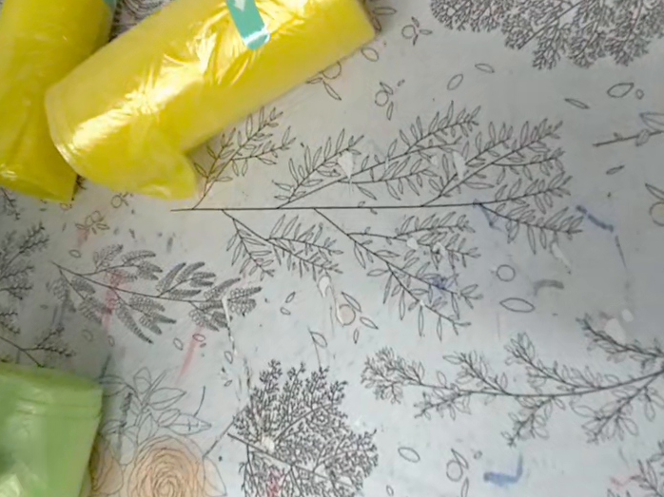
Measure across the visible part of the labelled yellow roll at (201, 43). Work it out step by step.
Real size ≈ 5.1 cm
Edge pixels: (170, 3), (253, 111)
Size in the image = √((253 - 170)² + (111 - 3)²) = 136 px
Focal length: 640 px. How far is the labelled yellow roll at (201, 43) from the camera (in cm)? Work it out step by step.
Distance = focal length × real size / size in the image = 640 × 5.1 / 136 = 24.0 cm
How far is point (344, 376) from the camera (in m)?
0.244
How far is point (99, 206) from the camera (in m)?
0.303
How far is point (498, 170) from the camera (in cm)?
24.0
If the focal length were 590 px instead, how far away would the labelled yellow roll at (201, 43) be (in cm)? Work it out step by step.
Distance = focal length × real size / size in the image = 590 × 5.1 / 136 = 22.1 cm
